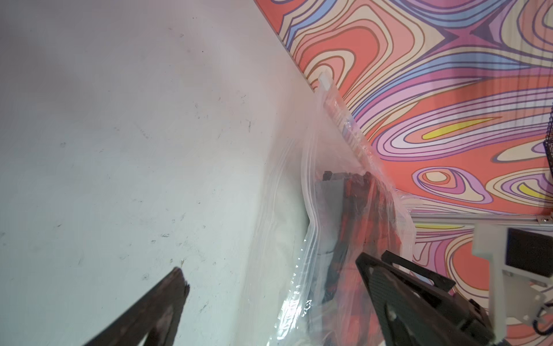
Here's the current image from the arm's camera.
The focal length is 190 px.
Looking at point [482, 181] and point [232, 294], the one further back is point [482, 181].
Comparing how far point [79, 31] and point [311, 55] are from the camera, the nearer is point [79, 31].
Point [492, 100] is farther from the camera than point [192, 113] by 16.9 cm.
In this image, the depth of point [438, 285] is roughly 25.2 cm.
